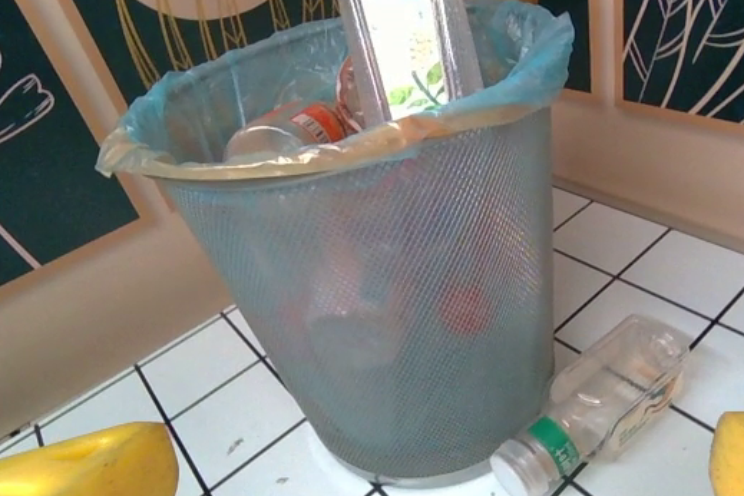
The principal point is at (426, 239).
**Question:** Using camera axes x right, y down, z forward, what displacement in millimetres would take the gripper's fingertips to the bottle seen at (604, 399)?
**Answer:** 124, 79, 309

